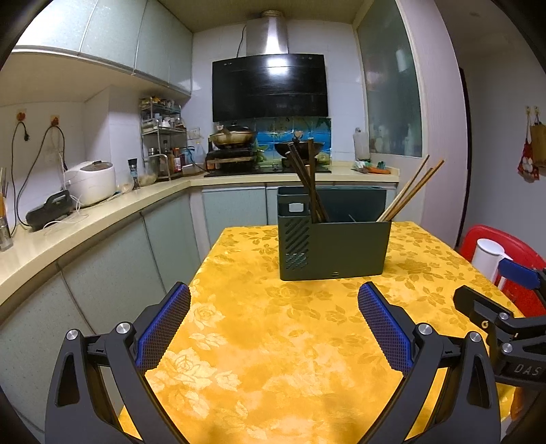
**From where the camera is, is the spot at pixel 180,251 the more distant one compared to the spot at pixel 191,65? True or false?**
false

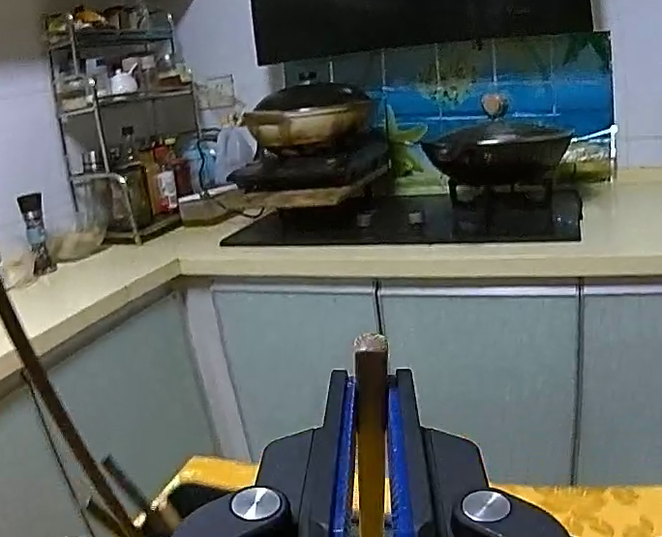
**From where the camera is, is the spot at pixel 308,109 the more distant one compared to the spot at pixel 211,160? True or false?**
false

